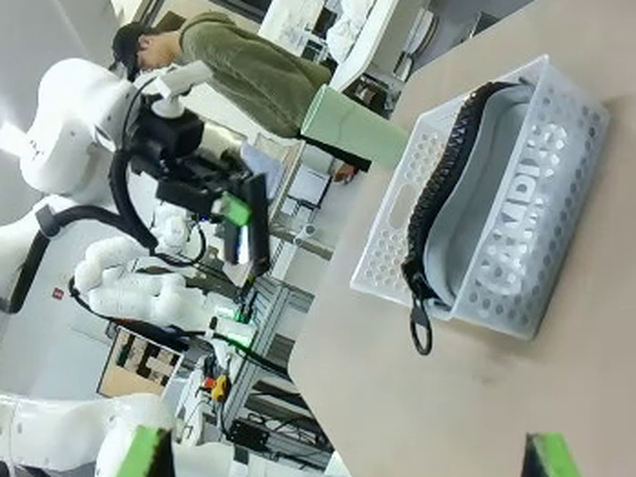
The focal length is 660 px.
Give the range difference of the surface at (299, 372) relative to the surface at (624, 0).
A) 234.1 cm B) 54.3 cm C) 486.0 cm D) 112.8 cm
B
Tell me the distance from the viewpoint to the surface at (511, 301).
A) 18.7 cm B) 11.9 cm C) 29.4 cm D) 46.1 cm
D
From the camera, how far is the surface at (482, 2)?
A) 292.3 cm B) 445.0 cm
A
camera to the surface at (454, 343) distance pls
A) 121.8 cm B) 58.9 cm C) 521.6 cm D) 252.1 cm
B
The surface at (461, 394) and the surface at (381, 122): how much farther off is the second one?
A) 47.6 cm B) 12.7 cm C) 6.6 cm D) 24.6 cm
A
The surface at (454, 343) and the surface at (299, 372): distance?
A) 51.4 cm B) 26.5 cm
A
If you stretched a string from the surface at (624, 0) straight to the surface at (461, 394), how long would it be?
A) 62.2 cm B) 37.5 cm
B
